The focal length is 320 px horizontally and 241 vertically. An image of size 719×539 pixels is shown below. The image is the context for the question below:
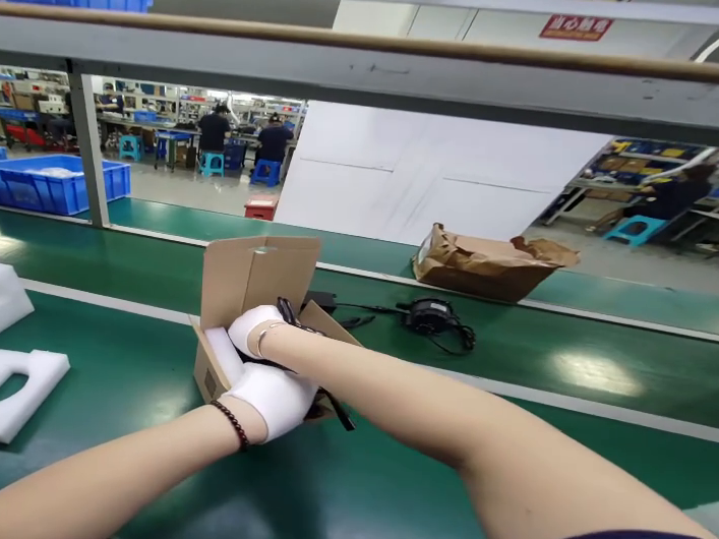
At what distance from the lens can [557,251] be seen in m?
1.218

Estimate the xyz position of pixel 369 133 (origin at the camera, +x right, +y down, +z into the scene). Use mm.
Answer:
(19, -890, 1790)

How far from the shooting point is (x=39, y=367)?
30.5 cm

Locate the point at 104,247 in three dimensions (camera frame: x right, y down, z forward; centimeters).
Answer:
(-83.3, -11.3, 86.0)

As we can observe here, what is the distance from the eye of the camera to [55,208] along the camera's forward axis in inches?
31.58

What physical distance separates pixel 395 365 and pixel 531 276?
2.961ft

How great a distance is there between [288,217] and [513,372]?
158.5cm

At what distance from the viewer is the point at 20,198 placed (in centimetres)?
75.5

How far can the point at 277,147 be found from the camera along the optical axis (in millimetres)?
4698

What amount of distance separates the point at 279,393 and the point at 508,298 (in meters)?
0.954

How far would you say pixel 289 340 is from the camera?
31.5cm

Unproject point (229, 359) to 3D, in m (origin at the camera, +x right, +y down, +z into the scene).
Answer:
(-0.152, 0.148, 0.358)

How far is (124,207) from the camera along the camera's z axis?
1.198m

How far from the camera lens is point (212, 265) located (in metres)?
0.342

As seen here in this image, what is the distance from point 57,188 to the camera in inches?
30.16
